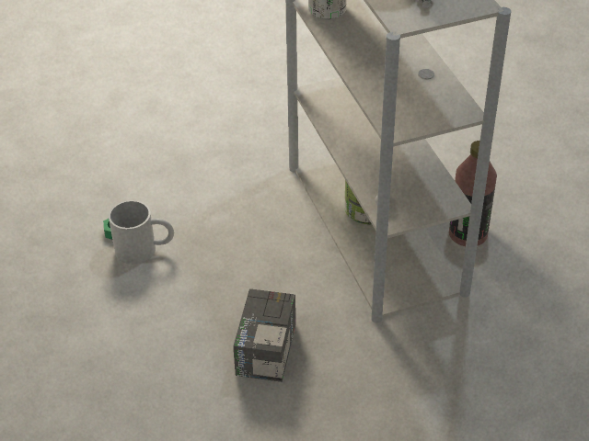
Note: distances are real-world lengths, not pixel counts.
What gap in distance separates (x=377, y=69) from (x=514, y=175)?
0.491 metres

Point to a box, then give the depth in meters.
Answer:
(265,335), 1.678 meters

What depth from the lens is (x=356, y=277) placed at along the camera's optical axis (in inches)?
72.91

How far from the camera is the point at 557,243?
1.912 m

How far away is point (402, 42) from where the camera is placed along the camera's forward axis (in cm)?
170.9

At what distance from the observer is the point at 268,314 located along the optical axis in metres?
1.708

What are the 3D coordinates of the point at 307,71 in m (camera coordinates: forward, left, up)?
(2.276, -0.027, 0.307)

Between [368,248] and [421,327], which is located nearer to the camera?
[421,327]

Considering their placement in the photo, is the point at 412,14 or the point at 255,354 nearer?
the point at 412,14

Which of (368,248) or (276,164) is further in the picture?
(276,164)

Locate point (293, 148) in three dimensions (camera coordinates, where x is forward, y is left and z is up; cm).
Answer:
(201.2, 0.3, 13.1)

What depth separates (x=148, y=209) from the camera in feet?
6.107

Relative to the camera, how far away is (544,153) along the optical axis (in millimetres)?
2080

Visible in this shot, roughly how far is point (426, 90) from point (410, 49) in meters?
0.105

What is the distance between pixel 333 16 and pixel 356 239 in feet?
1.300

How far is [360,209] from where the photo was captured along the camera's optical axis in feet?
6.278

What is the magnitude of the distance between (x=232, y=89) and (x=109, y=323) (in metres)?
0.642

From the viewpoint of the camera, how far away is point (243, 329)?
5.536 ft
